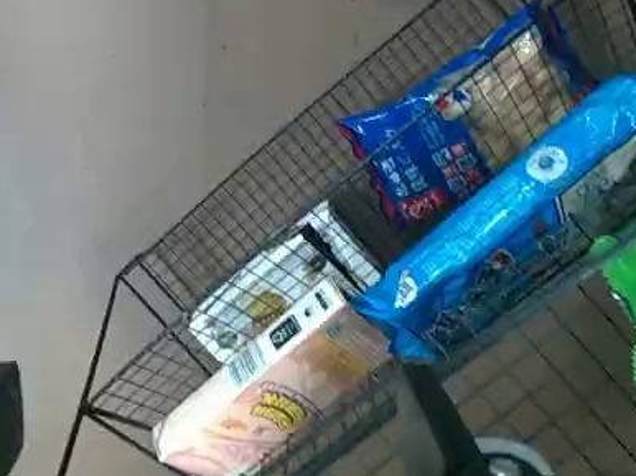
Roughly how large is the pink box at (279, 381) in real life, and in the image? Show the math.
Actual size ≈ 15.1 cm
Edge pixels: (178, 466), (359, 316)
Apparent size = √((359 - 178)² + (466 - 316)²) = 235 px
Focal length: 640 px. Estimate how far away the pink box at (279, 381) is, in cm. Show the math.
Distance from the camera = focal length × actual size / apparent size = 640 × 15.1 / 235 = 41.1 cm
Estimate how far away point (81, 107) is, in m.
0.60
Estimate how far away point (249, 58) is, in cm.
57.4
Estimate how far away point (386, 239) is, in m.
0.57
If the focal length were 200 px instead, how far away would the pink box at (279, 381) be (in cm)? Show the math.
Distance from the camera = focal length × actual size / apparent size = 200 × 15.1 / 235 = 12.9 cm
